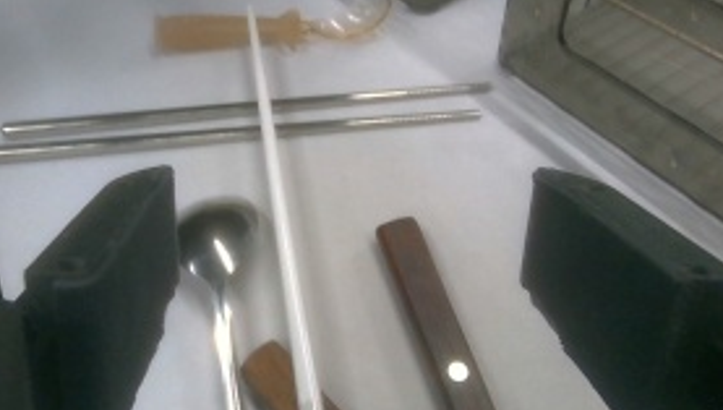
> Which has the larger depth value, the spot at pixel <32, 317> or the spot at pixel <215, 408>?
spot at pixel <215, 408>
> Which has the larger depth value, the spot at pixel <692, 353> or the spoon at <217, 244>?
spoon at <217, 244>
> Which has the larger depth value, the spot at pixel <518, 53> or the spot at pixel <16, 278>?
spot at pixel <518, 53>
> Which has the larger depth value, the spot at pixel <1, 9> or the wooden-handled utensil at <439, 332>?
spot at pixel <1, 9>
> How far back from the lens is the spot at pixel <202, 118>, in centimeters? Number only.
26.9
> How distant is the spoon at <217, 244> from the spot at pixel <32, 317>, in centimeters? Number only.
14.9
